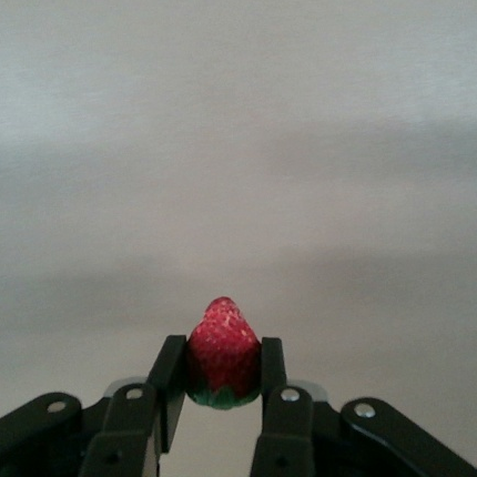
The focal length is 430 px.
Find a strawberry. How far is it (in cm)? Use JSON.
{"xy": [223, 353], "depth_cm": 14.3}
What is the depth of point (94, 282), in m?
0.267
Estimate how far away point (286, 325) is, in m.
0.276
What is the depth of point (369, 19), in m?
0.240
